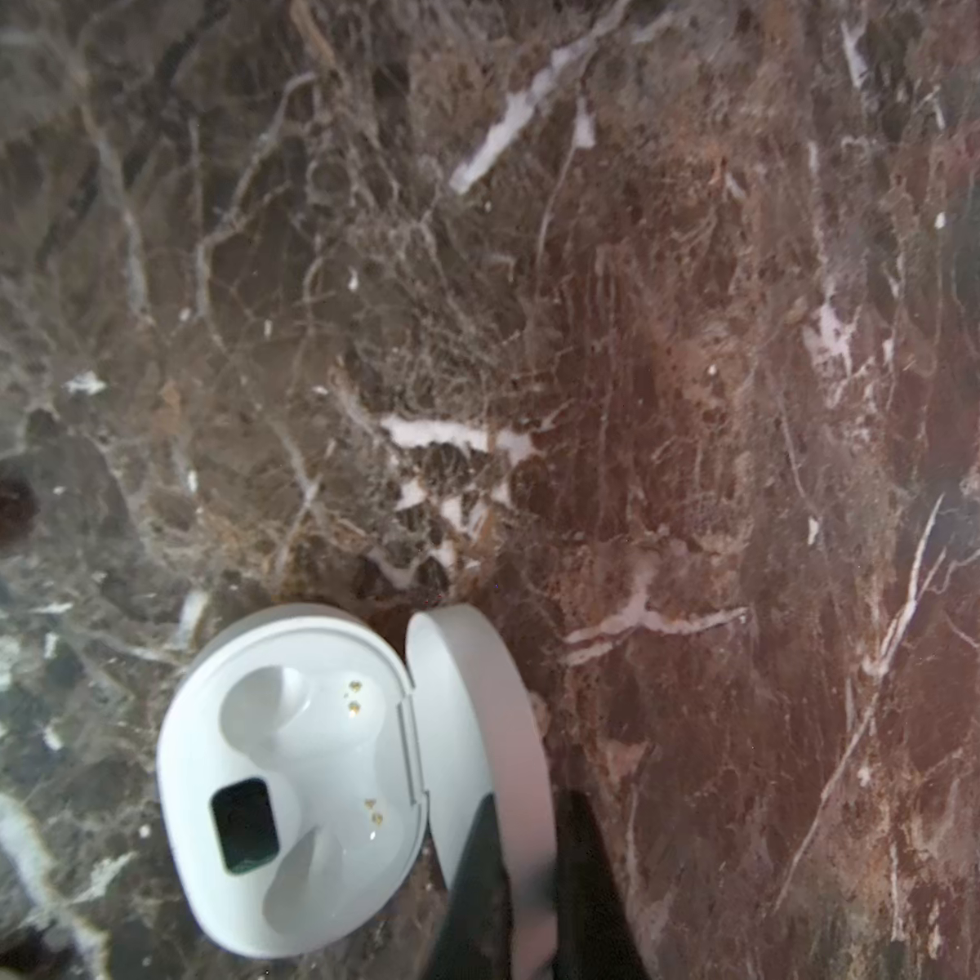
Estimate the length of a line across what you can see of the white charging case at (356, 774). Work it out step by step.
Physical span ≈ 5.5 cm
Edge pixels: (356, 928), (358, 620)
Apparent span = √((358 − 356)² + (928 − 620)²) = 308 px
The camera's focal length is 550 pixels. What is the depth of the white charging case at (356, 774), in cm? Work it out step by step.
Distance from the camera = focal length × physical span ÷ apparent span = 550 × 5.5 ÷ 308 = 9.8 cm
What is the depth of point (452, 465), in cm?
13.2
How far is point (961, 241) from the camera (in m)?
0.233
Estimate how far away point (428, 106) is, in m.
0.125
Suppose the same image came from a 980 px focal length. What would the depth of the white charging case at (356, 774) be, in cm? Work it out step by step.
Distance from the camera = focal length × physical span ÷ apparent span = 980 × 5.5 ÷ 308 = 17.5 cm
